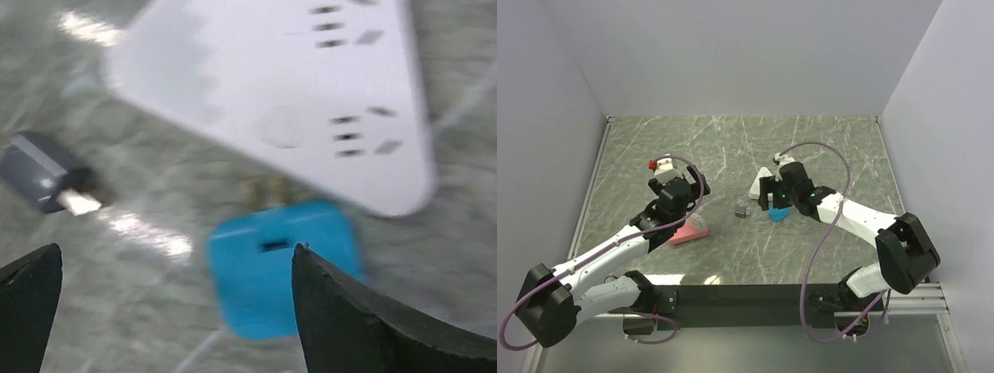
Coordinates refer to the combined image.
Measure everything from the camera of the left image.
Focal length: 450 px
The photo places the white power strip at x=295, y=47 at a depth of 7 in.
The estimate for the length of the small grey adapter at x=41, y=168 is 2 in.
